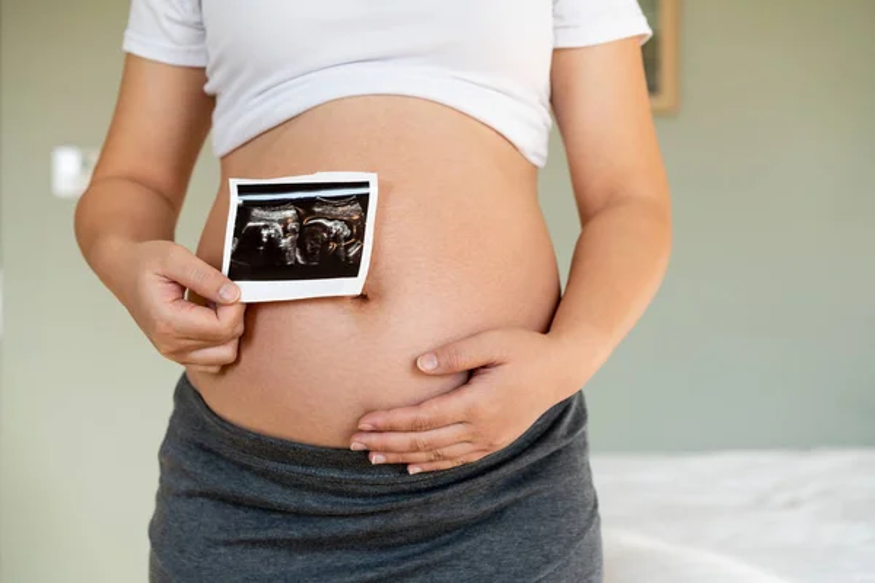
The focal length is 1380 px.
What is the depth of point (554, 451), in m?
1.02
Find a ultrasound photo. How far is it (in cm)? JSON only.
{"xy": [301, 235], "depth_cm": 94.5}
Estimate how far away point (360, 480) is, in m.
0.95
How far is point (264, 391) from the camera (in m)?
0.99
